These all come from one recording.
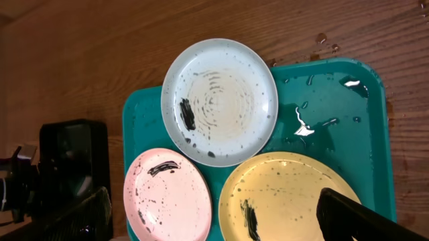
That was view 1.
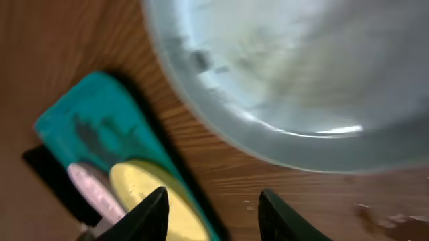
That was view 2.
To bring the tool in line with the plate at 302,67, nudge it right.
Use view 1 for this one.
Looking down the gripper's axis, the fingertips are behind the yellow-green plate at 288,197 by 153 millimeters.
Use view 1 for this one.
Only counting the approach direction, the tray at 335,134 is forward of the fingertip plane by 171 millimeters.
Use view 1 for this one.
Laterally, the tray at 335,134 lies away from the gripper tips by 155 millimeters to the right.
